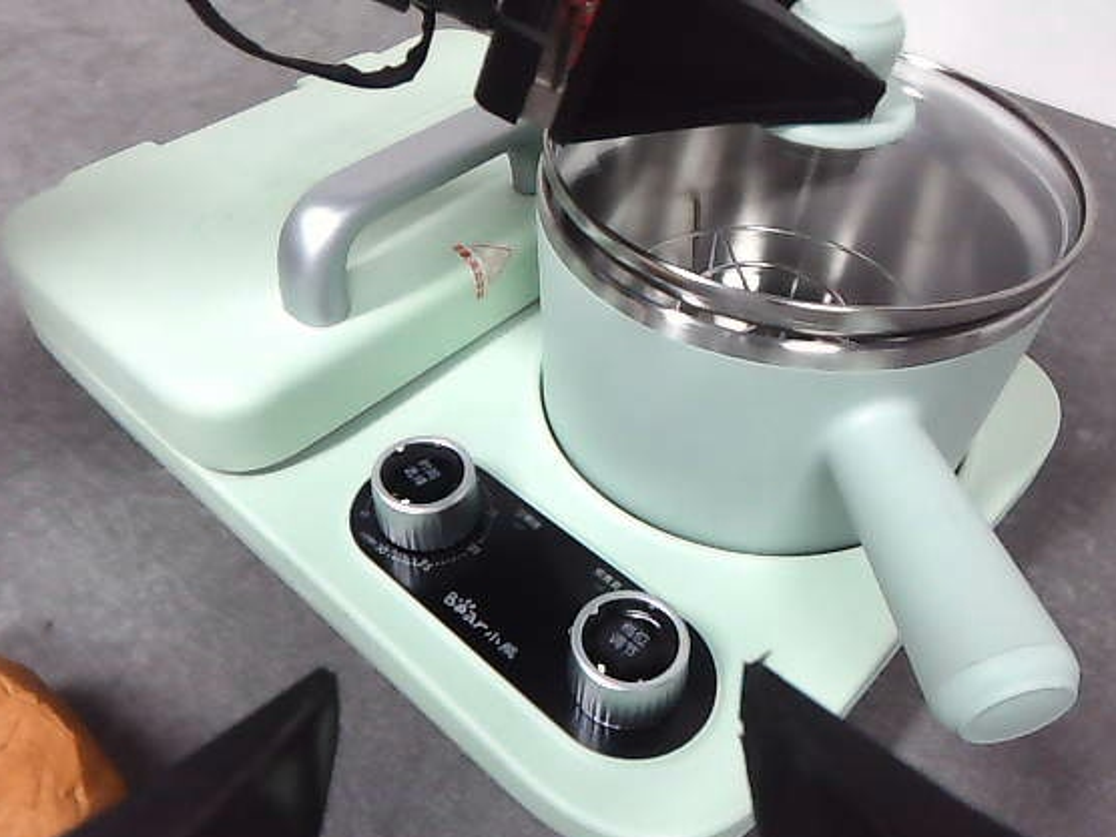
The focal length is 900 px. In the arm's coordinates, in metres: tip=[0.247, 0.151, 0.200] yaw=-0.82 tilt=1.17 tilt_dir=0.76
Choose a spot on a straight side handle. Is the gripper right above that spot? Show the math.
Straight side handle: pixel (944, 583)
Going straight down, the gripper lands: below the image
Offset right in the image ≈ 0.090 m
Offset up in the image ≈ 0.064 m
Image right, in the arm's axes = (cos(yaw), sin(yaw)) = (cos(-0.82), sin(-0.82)) = (0.682, -0.731)
Image up, in the arm's axes = (-sin(yaw), cos(yaw)) = (0.731, 0.682)
Move = offset right * image right + offset up * image up = 0.090 * (0.682, -0.731) + 0.064 * (0.731, 0.682) = (0.108, -0.022) m
New position = tip + move = (0.247, 0.151) + (0.108, -0.022) = (0.355, 0.129) m
Distance to move = sqrt(0.108^2 + (-0.022)^2) = 0.110 m
Lined up (within 0.02 m)? 0.110 >= 0.02, so no
